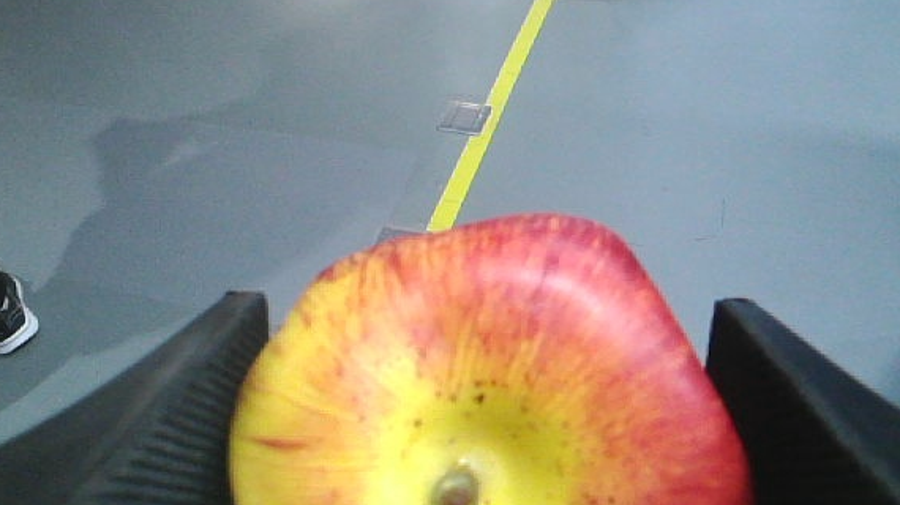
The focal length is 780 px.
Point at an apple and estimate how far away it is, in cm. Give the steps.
Position in the image: (487, 390)
Edge pixels: (242, 387), (712, 387)
Size in pixels = 712 - 242 = 470 px
True size ≈ 6.1 cm
Distance from the camera = focal length * true size / size in pixels = 780 * 6.1 / 470 = 10.1 cm
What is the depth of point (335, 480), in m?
0.10
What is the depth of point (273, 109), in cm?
208.0
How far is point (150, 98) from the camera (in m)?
2.17
